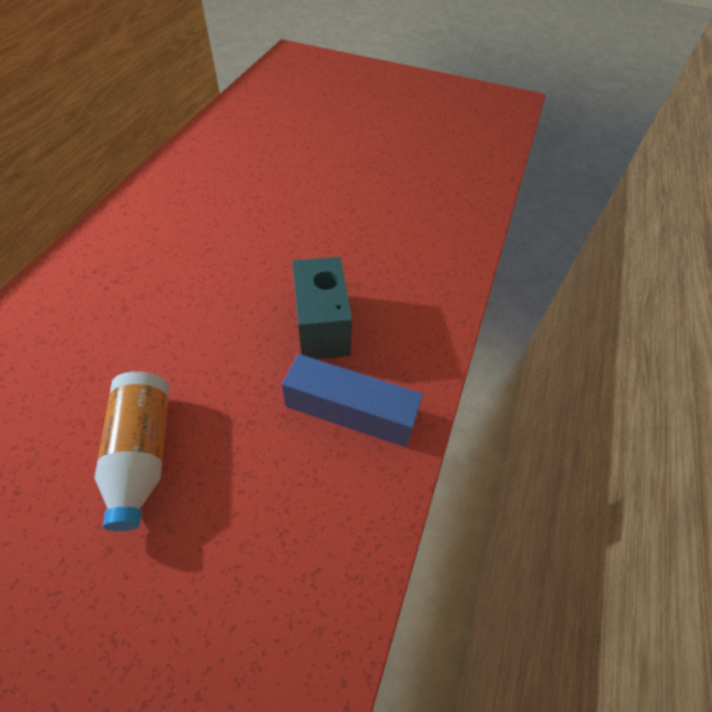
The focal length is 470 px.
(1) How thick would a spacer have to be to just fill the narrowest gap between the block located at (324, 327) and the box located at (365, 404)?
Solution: 2.4cm
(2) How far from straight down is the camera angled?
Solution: 35 degrees
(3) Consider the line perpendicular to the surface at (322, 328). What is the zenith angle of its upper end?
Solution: 88 degrees
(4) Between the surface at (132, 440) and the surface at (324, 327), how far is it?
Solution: 22.1cm
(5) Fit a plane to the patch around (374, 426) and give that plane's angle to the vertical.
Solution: 0 degrees
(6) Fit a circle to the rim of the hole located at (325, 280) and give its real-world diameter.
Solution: 3.0cm
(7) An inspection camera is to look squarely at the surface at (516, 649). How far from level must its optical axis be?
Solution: 0 degrees
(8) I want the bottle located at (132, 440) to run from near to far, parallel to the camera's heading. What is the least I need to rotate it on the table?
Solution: 11 degrees
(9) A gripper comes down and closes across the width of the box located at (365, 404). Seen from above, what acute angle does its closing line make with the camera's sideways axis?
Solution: 73 degrees
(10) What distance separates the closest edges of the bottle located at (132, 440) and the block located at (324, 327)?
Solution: 14.8cm
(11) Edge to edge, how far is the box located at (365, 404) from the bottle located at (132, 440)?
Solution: 12.2cm
